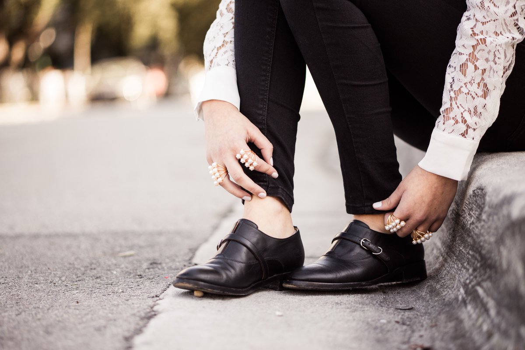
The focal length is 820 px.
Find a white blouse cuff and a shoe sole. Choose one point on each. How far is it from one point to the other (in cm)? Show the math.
White blouse cuff: at (449, 155), depth ≈ 136.9 cm
Shoe sole: at (384, 279), depth ≈ 148.5 cm
Difference across the image ≈ 24.0 cm
Depth difference = 148.5 - 136.9 = 11.6 cm
Distance = sqrt(difference across the image^2 + depth difference^2) = sqrt(24.0^2 + 11.6^2) = 26.7 cm
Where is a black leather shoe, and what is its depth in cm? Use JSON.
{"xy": [361, 262], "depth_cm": 145.5}
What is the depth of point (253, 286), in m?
1.439
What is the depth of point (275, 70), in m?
1.484
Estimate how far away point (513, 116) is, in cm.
145.3
